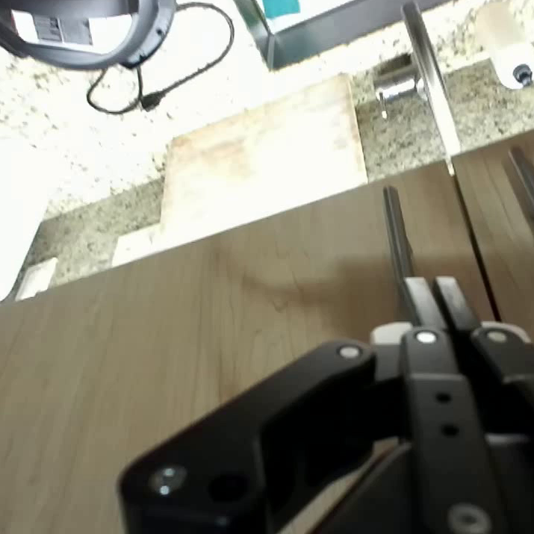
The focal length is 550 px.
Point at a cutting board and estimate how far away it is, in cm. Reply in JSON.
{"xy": [275, 157], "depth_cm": 96.0}
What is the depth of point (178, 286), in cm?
44.1
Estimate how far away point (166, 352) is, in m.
0.40
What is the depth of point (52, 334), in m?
0.47
